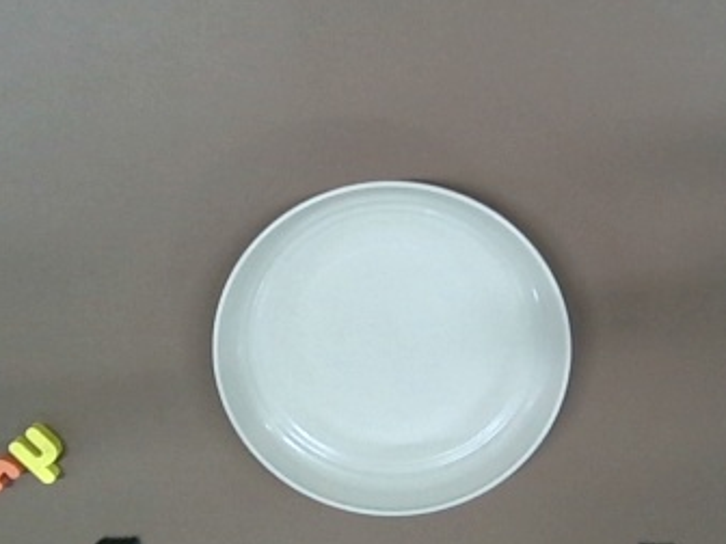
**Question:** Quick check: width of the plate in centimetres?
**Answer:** It's about 19.7 centimetres across.

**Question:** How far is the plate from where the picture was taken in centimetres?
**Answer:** About 48.2 centimetres.

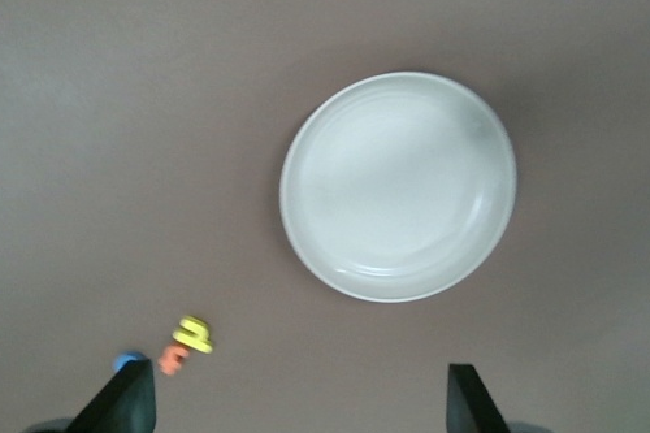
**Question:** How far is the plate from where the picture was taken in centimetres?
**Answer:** About 43.5 centimetres.

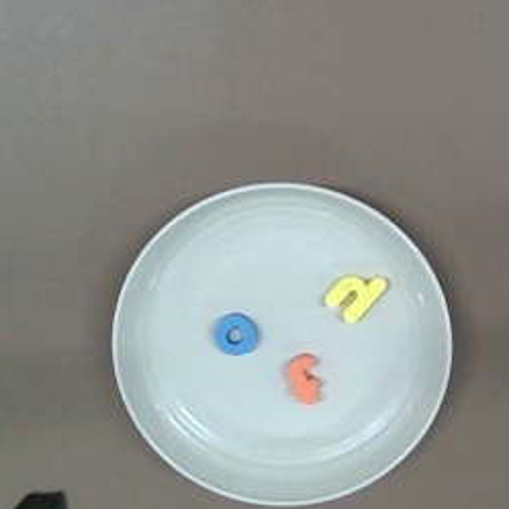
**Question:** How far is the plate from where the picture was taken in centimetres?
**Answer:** About 48.2 centimetres.

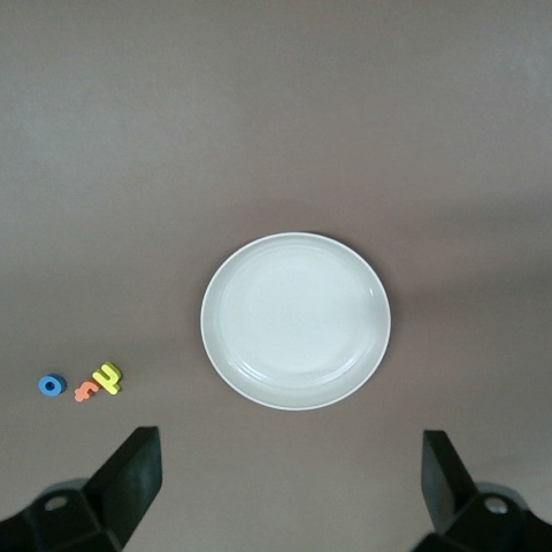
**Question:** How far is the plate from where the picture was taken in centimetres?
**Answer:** About 48.3 centimetres.

